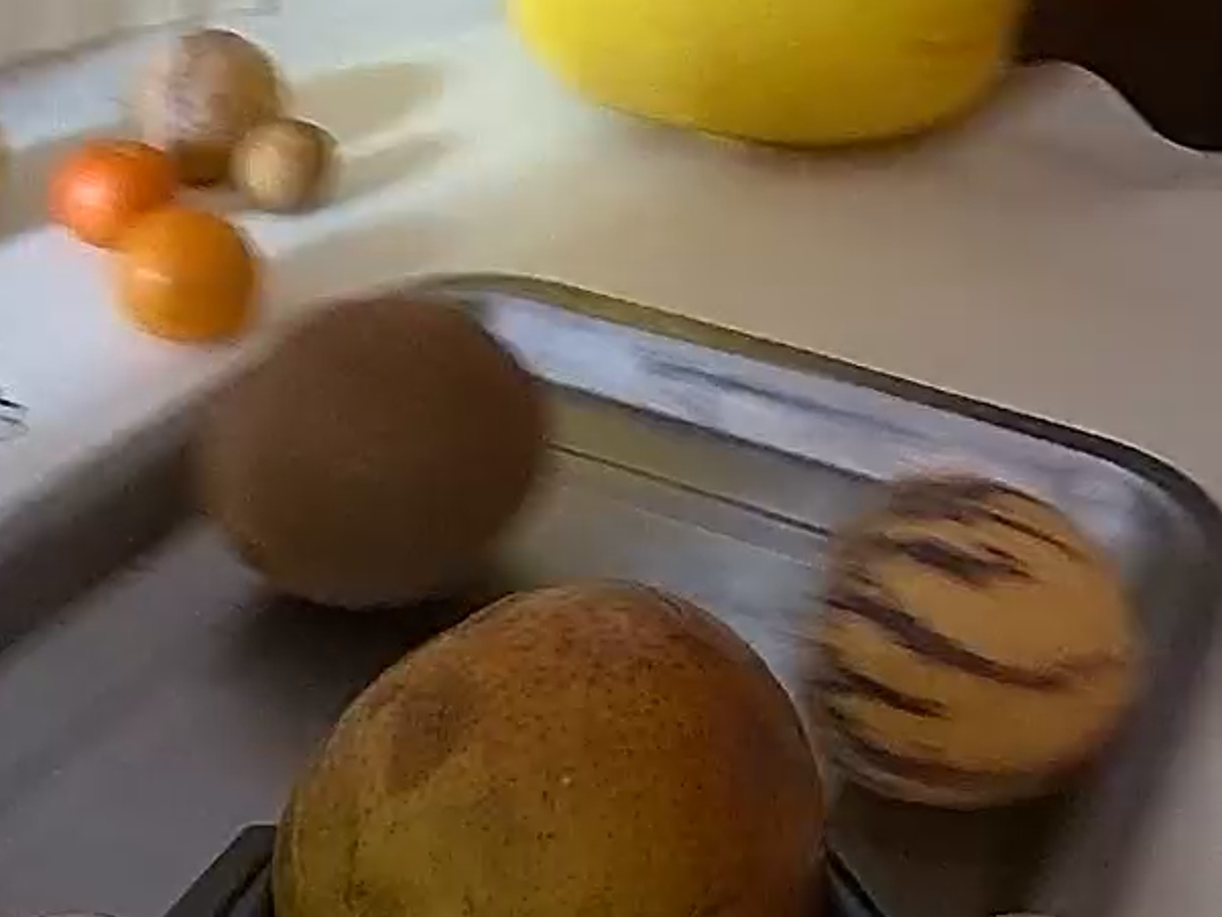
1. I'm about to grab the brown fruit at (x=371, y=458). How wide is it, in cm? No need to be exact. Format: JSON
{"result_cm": 6}
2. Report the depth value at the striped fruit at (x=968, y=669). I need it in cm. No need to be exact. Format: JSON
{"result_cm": 21}
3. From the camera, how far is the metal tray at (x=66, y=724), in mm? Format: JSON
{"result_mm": 252}
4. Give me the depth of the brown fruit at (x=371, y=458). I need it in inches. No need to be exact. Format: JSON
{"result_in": 10}
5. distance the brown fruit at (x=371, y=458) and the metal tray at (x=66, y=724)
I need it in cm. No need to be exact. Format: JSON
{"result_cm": 7}
